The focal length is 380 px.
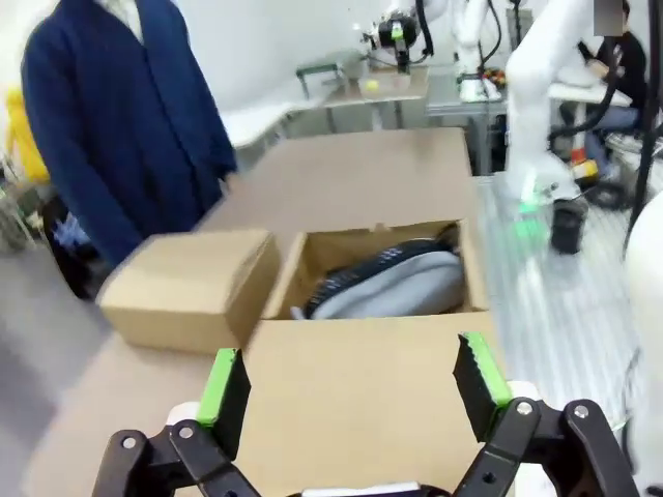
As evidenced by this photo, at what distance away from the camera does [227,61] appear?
8.152ft

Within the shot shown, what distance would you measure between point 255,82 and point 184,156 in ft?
7.597

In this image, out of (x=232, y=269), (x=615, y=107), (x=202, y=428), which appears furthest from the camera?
(x=615, y=107)

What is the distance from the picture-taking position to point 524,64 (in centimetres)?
66.4

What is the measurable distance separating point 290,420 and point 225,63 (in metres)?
2.769

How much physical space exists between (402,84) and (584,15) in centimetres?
154.9

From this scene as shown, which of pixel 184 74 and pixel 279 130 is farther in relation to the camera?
pixel 279 130

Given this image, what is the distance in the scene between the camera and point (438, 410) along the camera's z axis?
10.81 inches

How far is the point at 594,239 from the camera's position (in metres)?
0.708

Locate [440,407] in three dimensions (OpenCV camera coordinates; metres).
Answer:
(0.088, 0.124, 0.277)

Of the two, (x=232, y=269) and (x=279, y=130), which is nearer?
(x=232, y=269)

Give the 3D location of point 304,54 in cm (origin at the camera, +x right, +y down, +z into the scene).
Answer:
(-24.4, -176.5, 299.8)

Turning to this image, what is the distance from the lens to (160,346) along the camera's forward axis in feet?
1.676

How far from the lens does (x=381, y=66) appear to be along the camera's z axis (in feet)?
7.767

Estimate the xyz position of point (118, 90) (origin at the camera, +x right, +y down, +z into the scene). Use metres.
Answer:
(-0.421, -0.323, 0.611)

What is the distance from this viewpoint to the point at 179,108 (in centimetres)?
74.4

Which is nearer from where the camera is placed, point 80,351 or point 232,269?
point 232,269

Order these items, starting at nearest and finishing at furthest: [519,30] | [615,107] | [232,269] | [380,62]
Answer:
[232,269]
[615,107]
[519,30]
[380,62]

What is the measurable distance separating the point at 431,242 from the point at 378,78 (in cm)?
194.2

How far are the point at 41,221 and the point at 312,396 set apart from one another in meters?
2.172

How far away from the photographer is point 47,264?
2.424 m

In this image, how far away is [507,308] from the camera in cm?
62.1

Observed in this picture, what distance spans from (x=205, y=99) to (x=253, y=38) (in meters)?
2.280
